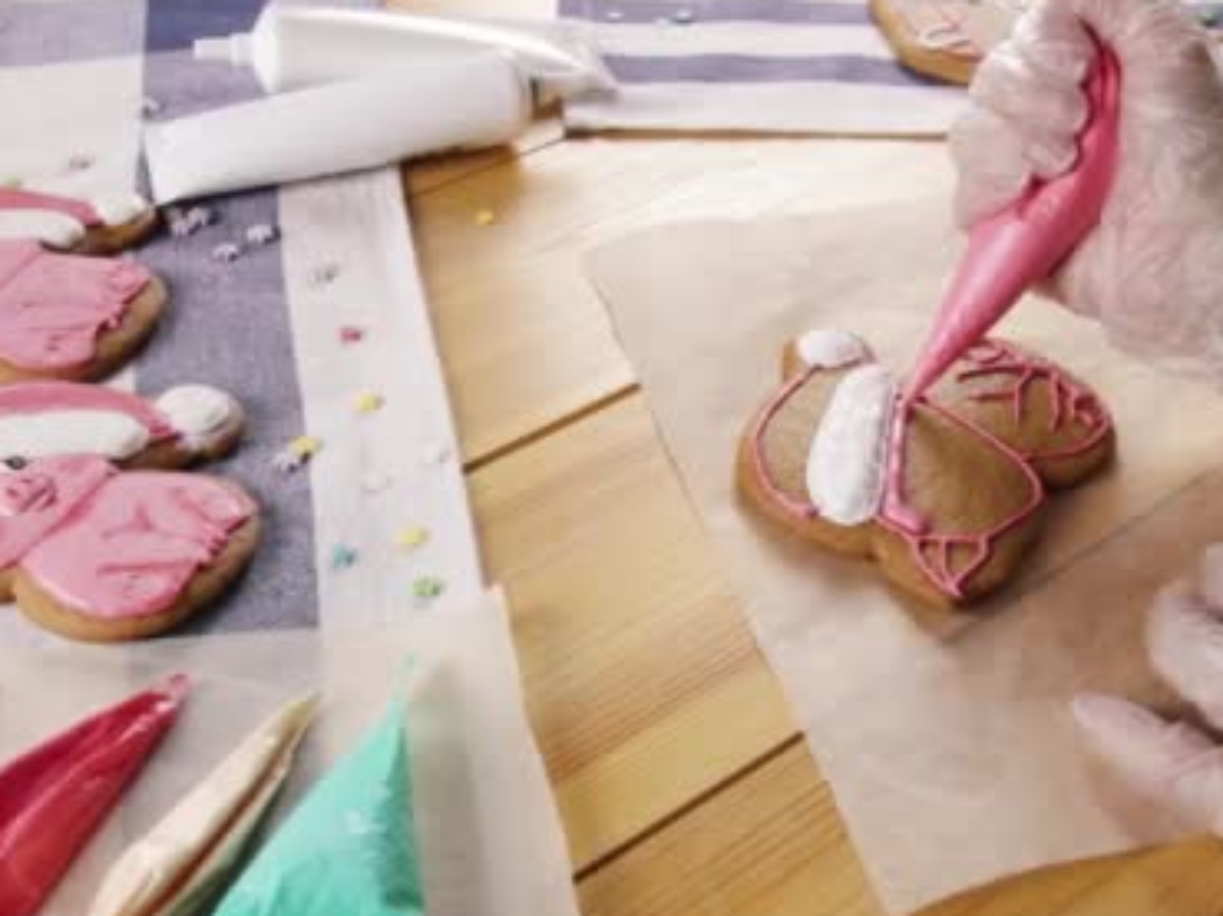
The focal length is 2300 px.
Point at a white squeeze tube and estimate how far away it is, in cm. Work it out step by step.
Pixel: (401, 44)
Endpoints: (196, 41), (603, 61)
Size in the image = √((603 − 196)² + (61 − 41)²) = 407 px
True size ≈ 14.6 cm
Depth = focal length × true size ÷ size in the image = 2300 × 14.6 ÷ 407 = 82.5 cm
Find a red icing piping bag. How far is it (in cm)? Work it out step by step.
Pixel: (1026, 233)
Endpoints: (910, 401), (1118, 64)
Size in the image = √((1118 − 910)² + (401 − 64)²) = 396 px
True size ≈ 11.8 cm
Depth = focal length × true size ÷ size in the image = 2300 × 11.8 ÷ 396 = 68.5 cm
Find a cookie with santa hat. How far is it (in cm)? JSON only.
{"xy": [57, 510], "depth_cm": 66.9}
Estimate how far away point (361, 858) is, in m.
0.566
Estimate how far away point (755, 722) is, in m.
0.633
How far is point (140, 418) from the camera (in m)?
0.697
